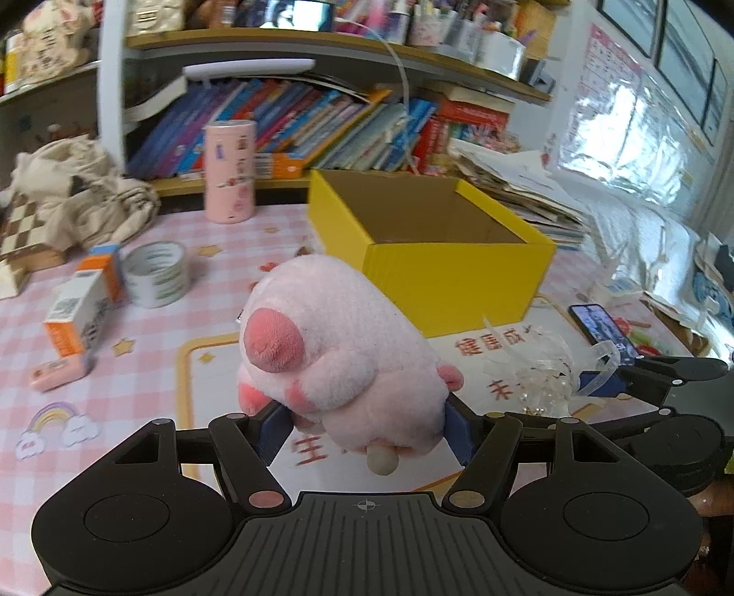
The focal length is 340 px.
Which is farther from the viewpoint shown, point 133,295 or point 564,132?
point 564,132

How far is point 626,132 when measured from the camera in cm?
113.8

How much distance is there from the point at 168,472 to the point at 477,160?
696 millimetres

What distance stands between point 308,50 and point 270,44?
7.7 centimetres

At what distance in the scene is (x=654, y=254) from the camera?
1275mm

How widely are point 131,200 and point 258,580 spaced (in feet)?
1.934

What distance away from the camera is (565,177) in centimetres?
112.4

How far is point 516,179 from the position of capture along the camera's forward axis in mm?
605

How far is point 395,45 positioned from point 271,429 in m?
0.656

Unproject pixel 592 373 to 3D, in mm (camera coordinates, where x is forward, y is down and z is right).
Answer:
(200, 39, 155)

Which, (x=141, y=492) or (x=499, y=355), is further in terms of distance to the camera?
(x=499, y=355)

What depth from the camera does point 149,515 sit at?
48mm

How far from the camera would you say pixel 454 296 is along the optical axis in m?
0.342

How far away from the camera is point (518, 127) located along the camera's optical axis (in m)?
0.741

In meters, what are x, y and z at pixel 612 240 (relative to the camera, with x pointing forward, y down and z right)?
(1.107, -0.311, 0.989)

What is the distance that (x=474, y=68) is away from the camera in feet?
1.784

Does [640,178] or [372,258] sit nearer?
[372,258]
